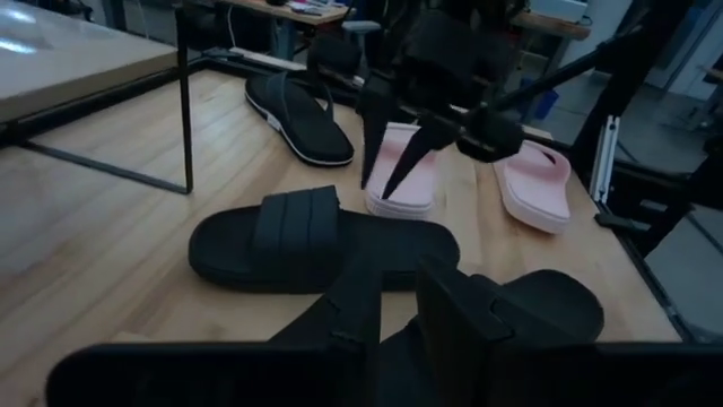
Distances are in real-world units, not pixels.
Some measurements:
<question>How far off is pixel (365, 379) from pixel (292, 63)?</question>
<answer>864 millimeters or so.</answer>
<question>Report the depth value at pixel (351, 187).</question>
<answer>It's roughly 476 millimeters from the lens.</answer>
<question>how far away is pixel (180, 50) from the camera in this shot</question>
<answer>About 310 millimeters from the camera.</answer>
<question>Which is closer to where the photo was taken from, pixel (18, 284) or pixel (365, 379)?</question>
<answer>The closer one is pixel (365, 379).</answer>
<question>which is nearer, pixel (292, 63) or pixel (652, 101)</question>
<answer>Pixel (292, 63) is closer to the camera.</answer>
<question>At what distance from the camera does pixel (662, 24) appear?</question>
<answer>Somewhere near 552 millimeters.</answer>
